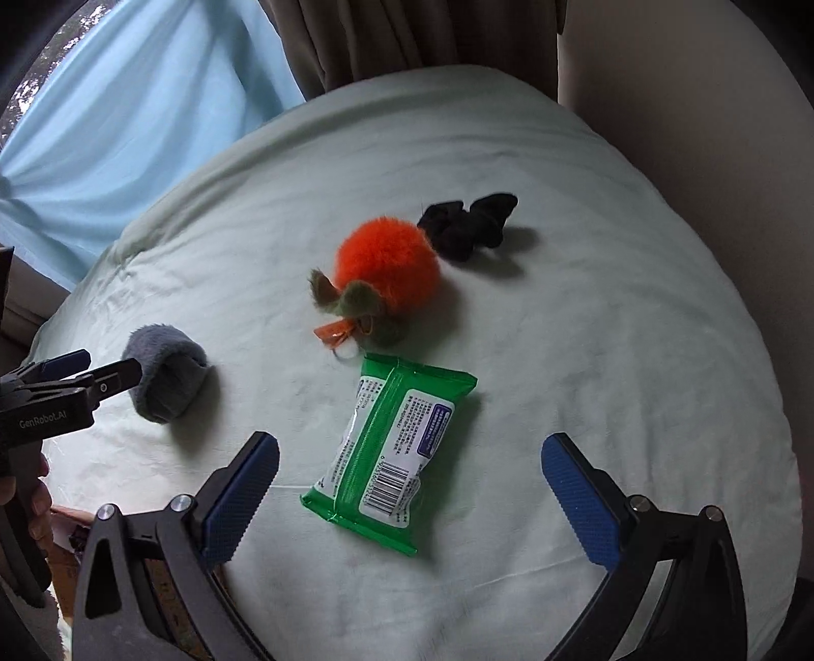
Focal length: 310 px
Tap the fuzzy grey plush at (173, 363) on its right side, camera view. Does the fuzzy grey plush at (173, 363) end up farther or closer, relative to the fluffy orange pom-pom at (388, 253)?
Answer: farther
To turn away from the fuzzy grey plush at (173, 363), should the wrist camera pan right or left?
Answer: right
